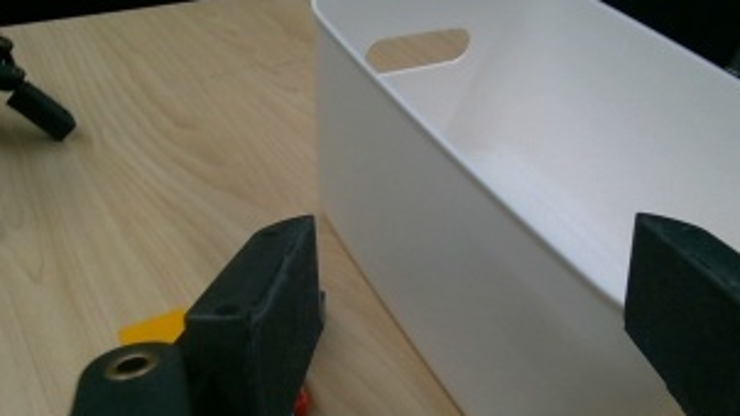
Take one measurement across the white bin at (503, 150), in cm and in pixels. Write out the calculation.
True size: about 21.7 cm
Opposite edges: (382, 295), (680, 48)
Apparent size = sqrt((680 - 382)^2 + (295 - 48)^2) = 387 px
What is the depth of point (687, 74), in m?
0.296
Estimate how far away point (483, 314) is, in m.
0.216
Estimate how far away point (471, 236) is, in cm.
20.2
